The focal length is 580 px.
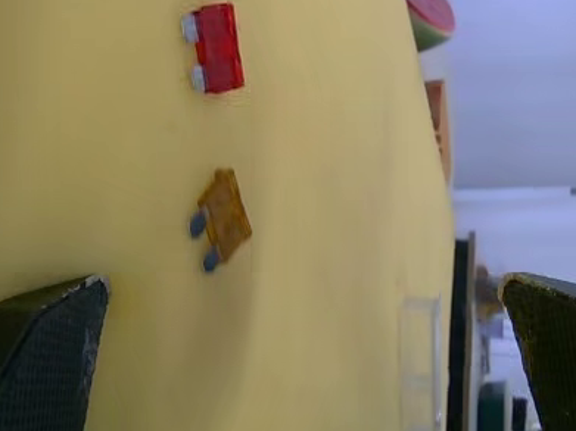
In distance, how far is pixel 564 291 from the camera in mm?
84

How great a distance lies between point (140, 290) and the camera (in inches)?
4.08

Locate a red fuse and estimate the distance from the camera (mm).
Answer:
(215, 46), 123 mm

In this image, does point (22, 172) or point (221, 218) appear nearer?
point (22, 172)

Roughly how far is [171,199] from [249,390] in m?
0.054

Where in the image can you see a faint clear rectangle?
[419, 369]

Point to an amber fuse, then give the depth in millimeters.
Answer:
(223, 218), 134 millimeters

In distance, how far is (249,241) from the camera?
144mm

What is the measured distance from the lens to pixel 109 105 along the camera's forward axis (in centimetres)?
10.0

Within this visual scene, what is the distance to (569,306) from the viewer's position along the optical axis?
0.267ft

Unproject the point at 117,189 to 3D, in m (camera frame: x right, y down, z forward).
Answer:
(-0.030, -0.005, 0.100)

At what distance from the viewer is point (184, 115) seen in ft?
0.402

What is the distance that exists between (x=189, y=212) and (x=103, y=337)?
3.9cm

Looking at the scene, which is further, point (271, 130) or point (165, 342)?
point (271, 130)

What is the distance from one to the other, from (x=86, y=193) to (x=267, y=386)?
8.0 centimetres

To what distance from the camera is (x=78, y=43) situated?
93 millimetres

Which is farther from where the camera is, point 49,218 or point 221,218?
point 221,218

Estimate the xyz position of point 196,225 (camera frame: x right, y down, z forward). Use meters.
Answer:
(-0.020, 0.002, 0.124)

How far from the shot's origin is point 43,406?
67 millimetres
